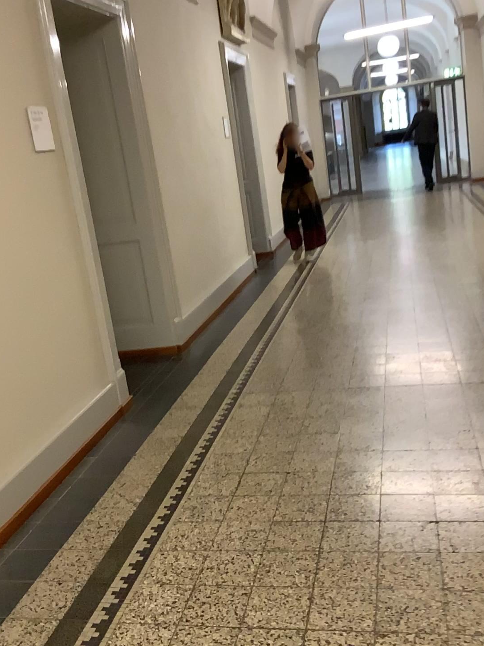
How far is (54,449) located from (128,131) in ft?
7.95

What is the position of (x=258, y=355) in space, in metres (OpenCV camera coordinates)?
(0.11, 0.22, 4.81)

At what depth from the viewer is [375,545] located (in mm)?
2501

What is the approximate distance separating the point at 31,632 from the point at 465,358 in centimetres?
288

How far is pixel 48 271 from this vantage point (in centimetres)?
351

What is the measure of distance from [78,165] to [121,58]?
4.21 ft

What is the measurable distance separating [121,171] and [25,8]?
5.04 ft

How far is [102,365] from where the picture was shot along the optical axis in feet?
13.2

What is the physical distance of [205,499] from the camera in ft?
9.85

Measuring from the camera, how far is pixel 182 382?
4516 mm

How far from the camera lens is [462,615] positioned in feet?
6.94

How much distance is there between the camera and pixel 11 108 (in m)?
3.27

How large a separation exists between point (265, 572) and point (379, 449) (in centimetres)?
102

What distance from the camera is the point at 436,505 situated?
2709mm

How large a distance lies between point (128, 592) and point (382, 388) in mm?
2001

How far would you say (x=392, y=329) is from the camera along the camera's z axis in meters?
4.97

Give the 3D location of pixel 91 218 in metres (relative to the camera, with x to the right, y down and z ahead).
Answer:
(-1.03, -0.72, 4.85)

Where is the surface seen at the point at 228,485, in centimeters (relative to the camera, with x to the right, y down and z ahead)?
(-6, 70, 309)
